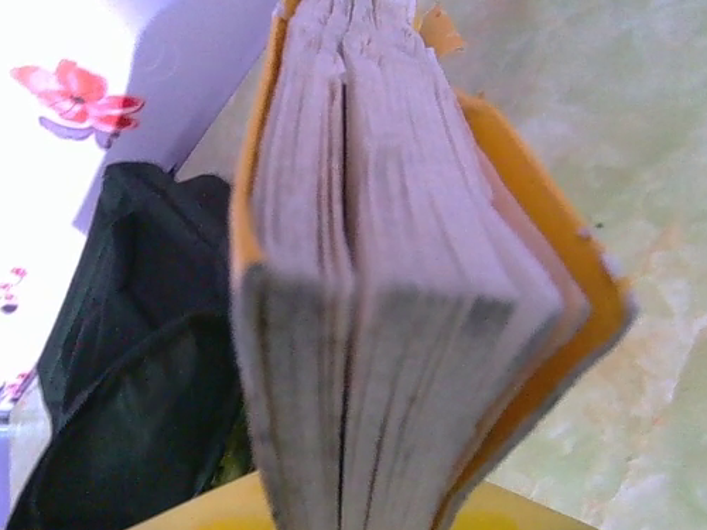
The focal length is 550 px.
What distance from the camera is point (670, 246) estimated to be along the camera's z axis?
0.24m

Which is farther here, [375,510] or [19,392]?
[19,392]

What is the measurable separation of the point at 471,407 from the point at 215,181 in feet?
1.53

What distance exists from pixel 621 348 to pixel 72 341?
443 millimetres

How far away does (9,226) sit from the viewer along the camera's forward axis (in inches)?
23.42

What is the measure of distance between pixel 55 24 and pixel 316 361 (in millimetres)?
522

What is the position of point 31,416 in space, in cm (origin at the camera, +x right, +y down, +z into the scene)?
(-45.6, 21.4, 76.3)

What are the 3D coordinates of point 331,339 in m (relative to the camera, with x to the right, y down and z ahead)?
(-0.002, 0.006, 0.046)

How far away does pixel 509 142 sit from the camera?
0.210 feet

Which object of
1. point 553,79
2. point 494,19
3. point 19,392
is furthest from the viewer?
point 19,392

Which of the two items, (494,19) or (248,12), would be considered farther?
(248,12)

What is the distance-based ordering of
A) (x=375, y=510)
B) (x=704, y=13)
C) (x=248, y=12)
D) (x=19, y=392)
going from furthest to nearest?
1. (x=19, y=392)
2. (x=248, y=12)
3. (x=704, y=13)
4. (x=375, y=510)

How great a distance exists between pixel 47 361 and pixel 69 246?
175 millimetres

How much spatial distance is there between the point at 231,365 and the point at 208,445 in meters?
0.05

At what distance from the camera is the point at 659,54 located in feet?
0.86

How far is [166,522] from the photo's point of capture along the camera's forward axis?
0.07m

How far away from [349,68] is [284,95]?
0.034ft

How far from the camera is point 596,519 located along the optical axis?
0.791 ft

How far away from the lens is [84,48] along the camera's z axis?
47.8 centimetres

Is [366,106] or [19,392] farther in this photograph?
[19,392]

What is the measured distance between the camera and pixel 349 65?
0.07m

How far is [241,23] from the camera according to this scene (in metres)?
0.51

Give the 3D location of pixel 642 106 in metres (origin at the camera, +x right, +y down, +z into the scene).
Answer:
(0.137, -0.075, 0.261)
